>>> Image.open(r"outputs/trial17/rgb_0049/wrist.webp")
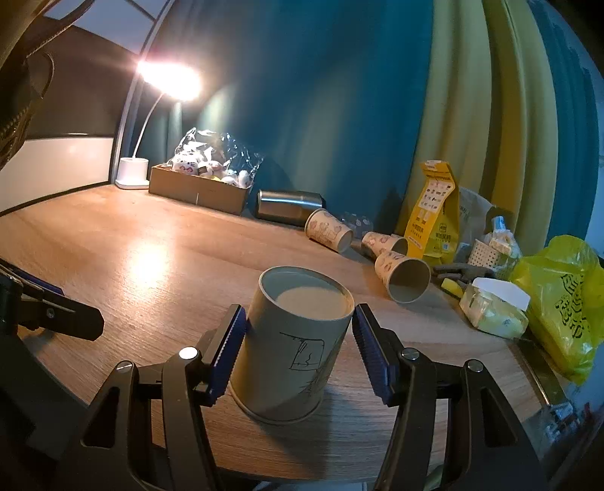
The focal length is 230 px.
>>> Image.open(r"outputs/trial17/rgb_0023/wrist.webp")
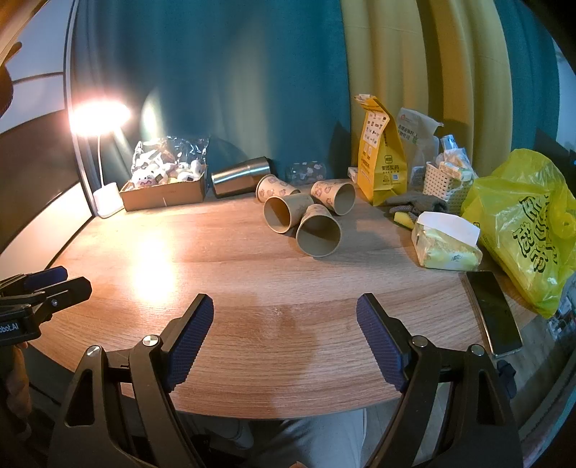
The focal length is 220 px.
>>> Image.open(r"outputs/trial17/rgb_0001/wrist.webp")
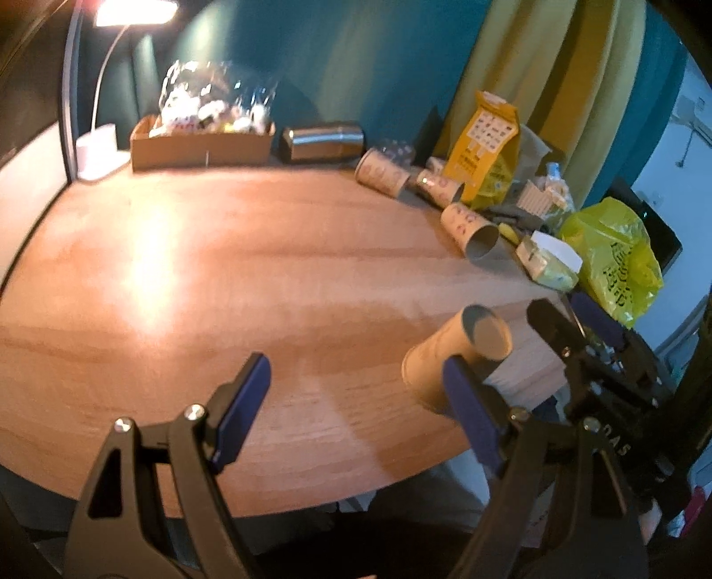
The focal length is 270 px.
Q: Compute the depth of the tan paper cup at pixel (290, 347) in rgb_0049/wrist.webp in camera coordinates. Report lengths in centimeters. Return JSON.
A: {"result_cm": 9.9}
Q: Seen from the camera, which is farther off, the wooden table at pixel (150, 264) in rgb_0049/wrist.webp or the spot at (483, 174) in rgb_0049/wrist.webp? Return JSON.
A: {"result": "spot at (483, 174) in rgb_0049/wrist.webp"}
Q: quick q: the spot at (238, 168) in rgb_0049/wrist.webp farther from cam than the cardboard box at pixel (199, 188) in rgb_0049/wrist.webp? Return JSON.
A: {"result": true}
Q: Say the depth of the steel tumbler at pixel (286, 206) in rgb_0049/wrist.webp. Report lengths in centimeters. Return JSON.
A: {"result_cm": 53.7}
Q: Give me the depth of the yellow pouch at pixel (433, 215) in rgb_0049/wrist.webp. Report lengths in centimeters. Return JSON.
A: {"result_cm": 45.8}
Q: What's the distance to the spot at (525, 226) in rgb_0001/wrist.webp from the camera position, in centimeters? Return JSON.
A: {"result_cm": 47.5}
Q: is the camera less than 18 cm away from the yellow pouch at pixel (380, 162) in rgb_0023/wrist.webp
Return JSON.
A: {"result": false}
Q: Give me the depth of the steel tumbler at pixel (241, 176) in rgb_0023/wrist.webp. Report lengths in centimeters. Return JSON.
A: {"result_cm": 54.9}
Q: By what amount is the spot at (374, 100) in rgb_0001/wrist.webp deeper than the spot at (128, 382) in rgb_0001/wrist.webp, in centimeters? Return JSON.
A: {"result_cm": 34.4}
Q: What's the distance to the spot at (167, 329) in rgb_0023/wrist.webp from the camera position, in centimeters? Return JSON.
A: {"result_cm": 8.0}
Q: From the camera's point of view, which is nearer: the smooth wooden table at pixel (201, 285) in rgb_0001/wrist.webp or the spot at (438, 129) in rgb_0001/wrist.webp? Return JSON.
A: {"result": "smooth wooden table at pixel (201, 285) in rgb_0001/wrist.webp"}
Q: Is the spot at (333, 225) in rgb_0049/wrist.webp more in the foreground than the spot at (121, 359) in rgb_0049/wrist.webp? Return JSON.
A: {"result": false}
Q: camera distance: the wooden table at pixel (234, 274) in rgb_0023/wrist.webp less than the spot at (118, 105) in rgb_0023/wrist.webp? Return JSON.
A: {"result": true}
